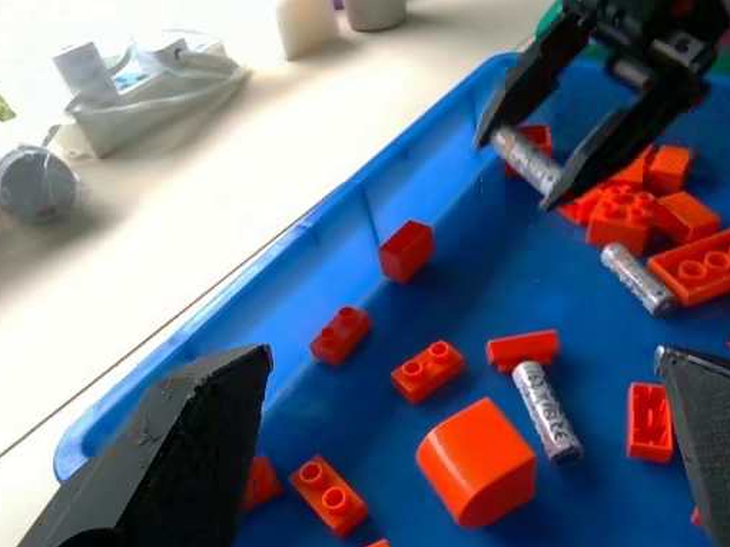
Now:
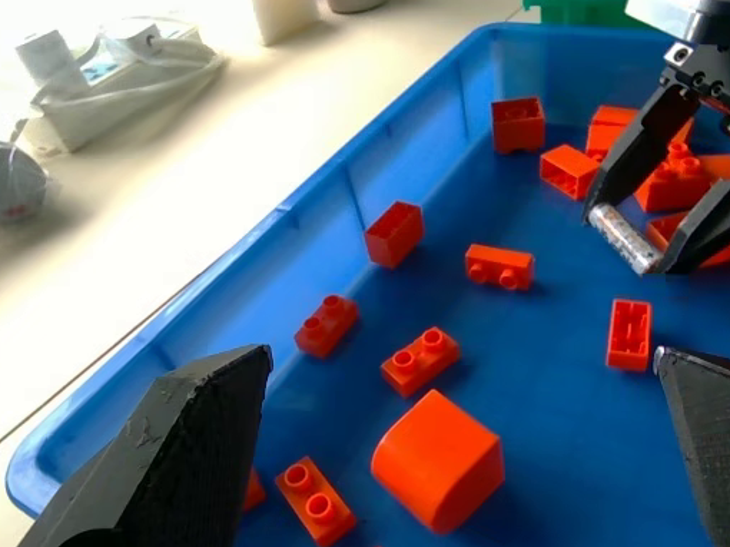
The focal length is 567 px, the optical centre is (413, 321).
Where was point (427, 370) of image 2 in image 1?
[434, 379]
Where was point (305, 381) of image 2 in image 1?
[319, 386]
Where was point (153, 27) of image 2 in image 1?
[181, 41]
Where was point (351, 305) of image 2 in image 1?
[364, 316]
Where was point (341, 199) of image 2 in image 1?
[358, 218]
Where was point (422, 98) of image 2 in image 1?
[438, 123]
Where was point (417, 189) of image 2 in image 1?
[429, 209]
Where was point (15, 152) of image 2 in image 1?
[49, 158]
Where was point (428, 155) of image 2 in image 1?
[441, 176]
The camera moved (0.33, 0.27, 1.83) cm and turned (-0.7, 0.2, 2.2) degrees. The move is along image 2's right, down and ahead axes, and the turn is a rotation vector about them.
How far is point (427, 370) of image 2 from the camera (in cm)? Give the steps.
In image 1: (434, 379)
Lens distortion: small
Corrected for the turn = (434, 379) rotated by (0.7, -0.2, -2.2) degrees = (434, 371)
Parallax in x = 434 - 427 = 7 px, too small to triangulate
Estimated depth ≈ 22.9 cm
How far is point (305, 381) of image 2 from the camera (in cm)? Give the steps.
In image 1: (319, 386)
Lens distortion: small
Corrected for the turn = (319, 386) rotated by (0.7, -0.2, -2.2) degrees = (320, 383)
Parallax in x = 320 - 305 = 15 px
Pixels from centre = 320 - 413 = -93 px
Depth = (focal length * move right - pixels from centre * move ahead) / parallax = (567 * 0.33 - (-93) * 1.83) / 15 = (187.11 - (-170.19)) / 15 = 357.3 / 15 = 23.8 cm
